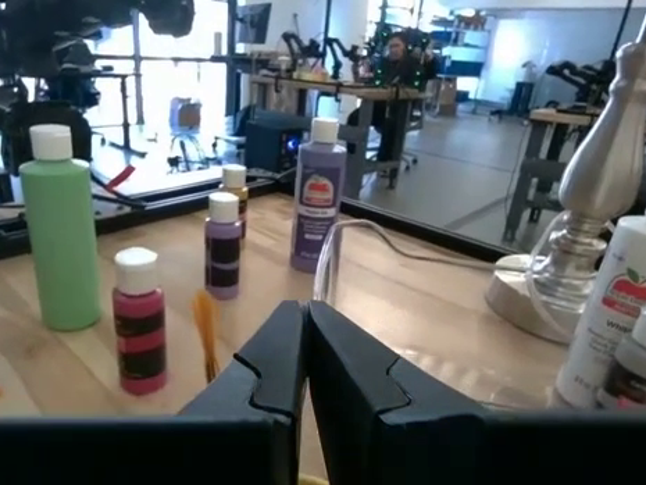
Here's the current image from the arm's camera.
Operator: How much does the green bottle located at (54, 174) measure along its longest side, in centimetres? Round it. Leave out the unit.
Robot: 16
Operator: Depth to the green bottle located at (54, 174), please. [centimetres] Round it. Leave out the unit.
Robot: 33
